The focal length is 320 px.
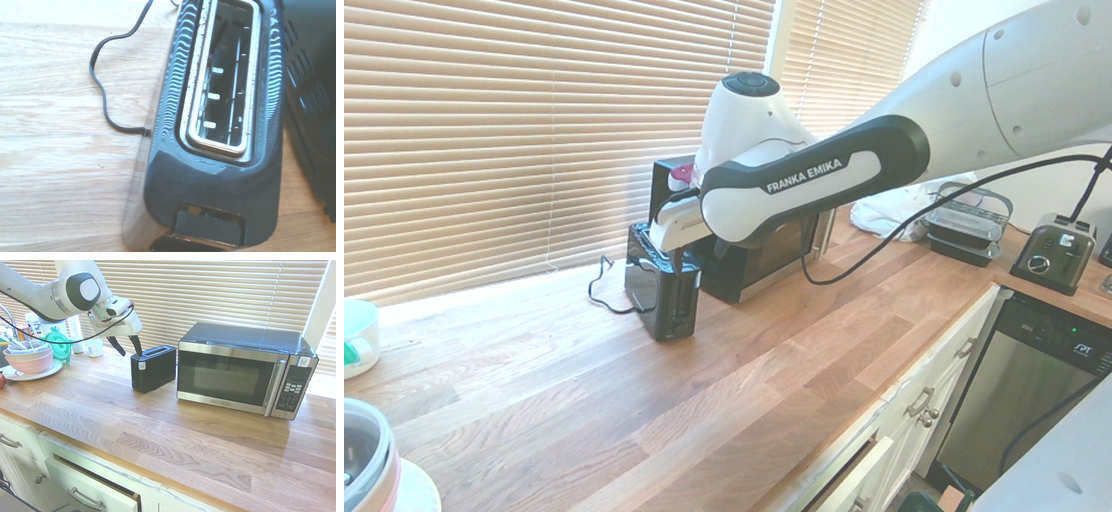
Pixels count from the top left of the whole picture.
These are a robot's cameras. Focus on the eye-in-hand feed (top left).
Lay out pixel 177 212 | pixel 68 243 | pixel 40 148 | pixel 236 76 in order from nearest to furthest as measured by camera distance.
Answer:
pixel 177 212
pixel 236 76
pixel 68 243
pixel 40 148

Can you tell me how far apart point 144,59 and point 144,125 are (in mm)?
93

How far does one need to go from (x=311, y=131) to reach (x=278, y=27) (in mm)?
155

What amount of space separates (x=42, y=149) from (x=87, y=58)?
0.126 metres

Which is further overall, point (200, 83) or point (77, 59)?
point (77, 59)

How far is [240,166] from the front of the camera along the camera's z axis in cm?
20.0

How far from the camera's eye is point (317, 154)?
0.362 meters

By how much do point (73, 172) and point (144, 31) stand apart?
20.8 cm

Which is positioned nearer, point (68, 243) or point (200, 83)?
point (200, 83)

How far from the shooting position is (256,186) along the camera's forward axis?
7.70 inches

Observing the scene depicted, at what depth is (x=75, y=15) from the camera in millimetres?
412

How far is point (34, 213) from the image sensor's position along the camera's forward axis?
1.011 ft

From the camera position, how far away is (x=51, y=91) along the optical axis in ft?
1.190

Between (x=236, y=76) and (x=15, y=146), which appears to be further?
(x=15, y=146)

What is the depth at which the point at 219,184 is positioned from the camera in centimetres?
19.1

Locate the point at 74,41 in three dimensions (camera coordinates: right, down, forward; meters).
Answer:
(-0.116, -0.101, 0.397)

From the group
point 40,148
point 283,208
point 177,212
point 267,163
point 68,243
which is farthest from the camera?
point 283,208

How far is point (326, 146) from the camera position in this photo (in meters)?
0.356

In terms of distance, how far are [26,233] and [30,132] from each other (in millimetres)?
102

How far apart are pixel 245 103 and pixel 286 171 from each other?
0.194m

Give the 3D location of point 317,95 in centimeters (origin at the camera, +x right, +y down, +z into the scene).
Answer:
(16.8, -3.1, 36.2)

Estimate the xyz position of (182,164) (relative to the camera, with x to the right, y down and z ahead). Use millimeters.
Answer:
(8, 25, 193)

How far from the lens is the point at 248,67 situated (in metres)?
0.243
